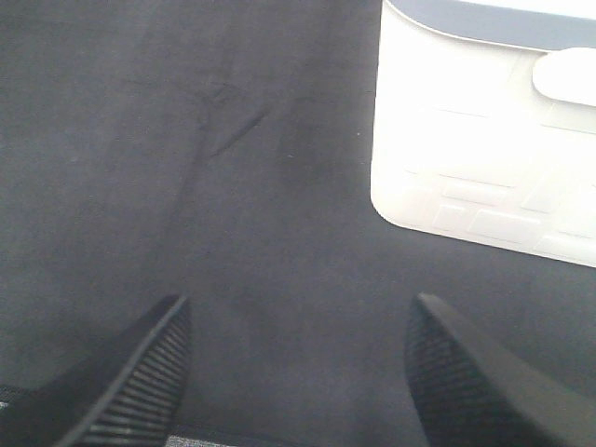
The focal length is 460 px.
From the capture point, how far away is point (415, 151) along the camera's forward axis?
0.280 m

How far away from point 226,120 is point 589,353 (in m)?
0.343

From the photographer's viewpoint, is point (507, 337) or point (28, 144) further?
point (28, 144)

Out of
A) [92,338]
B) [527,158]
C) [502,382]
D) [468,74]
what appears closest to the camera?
[502,382]

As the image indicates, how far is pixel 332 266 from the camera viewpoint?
0.356 m

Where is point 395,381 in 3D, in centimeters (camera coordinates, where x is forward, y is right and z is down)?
(30.9, 6.4, 11.5)

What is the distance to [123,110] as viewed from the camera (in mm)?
453

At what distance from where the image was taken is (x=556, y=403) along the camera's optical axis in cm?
7.1

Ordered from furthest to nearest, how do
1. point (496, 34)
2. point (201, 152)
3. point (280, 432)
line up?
point (201, 152), point (280, 432), point (496, 34)

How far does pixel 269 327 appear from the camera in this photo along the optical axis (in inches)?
13.03

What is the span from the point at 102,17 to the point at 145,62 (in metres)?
0.100

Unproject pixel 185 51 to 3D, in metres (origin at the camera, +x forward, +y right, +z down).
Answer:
(0.499, -0.120, -0.166)

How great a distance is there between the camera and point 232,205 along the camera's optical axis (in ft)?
1.279

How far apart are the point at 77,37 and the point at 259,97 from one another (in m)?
0.223

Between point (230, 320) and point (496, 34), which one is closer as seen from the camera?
point (496, 34)

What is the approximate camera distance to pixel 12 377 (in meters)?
0.316

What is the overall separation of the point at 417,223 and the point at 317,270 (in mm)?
85

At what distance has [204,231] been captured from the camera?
1.234 feet

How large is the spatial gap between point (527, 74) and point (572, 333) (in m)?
0.203

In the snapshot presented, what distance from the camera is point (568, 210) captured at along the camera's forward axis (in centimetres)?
29.1

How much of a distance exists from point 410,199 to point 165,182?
8.23 inches

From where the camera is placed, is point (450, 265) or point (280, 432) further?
point (450, 265)

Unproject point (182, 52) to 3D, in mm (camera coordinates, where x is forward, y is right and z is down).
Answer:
(498, -123, -165)
